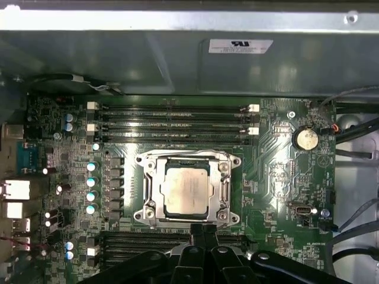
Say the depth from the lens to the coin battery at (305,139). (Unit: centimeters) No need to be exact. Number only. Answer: 22
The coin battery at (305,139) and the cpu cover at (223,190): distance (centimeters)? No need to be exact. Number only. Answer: 9
